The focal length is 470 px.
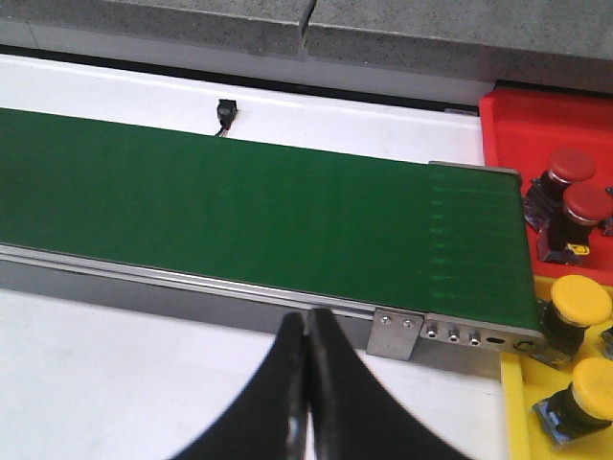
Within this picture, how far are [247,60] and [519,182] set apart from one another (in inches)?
13.67

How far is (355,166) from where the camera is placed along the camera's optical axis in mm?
409

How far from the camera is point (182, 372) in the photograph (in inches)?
14.32

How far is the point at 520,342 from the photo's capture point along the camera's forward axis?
315mm

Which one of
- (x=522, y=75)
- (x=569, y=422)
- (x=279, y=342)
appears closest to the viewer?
(x=279, y=342)

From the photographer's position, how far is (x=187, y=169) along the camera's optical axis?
40.5 cm

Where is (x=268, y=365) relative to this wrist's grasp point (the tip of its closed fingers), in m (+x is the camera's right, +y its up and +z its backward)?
(-0.009, 0.005, 0.030)

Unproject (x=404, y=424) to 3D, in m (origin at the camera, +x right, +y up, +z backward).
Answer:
(0.014, -0.029, -0.068)

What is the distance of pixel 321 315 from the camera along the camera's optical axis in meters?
0.109

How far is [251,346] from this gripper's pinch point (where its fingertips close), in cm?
27.4

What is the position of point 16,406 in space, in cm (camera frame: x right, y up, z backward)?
(-20.9, -13.6, -34.5)

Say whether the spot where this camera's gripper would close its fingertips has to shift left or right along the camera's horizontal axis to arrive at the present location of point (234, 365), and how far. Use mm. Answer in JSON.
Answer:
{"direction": "left", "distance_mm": 57}

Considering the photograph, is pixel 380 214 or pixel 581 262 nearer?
pixel 380 214

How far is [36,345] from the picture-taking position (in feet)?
1.234

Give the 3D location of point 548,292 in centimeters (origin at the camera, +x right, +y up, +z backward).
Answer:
(19.8, -6.0, -38.5)

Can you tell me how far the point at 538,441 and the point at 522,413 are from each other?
0.033 meters

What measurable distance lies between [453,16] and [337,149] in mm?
194

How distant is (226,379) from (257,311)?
57 millimetres

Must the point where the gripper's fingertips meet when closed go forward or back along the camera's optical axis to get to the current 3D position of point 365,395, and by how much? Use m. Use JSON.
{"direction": "back", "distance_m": 0.041}

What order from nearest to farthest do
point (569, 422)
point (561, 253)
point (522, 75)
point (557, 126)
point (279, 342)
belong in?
point (279, 342)
point (569, 422)
point (561, 253)
point (522, 75)
point (557, 126)

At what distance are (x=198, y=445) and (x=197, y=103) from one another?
55.2cm

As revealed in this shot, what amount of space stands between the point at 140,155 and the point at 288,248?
165 millimetres

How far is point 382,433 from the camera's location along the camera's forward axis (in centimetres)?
6.5

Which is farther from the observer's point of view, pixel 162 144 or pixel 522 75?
pixel 522 75

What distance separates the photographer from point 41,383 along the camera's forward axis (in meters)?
0.356

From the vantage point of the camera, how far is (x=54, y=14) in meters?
0.575

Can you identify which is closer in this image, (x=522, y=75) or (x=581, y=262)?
(x=581, y=262)
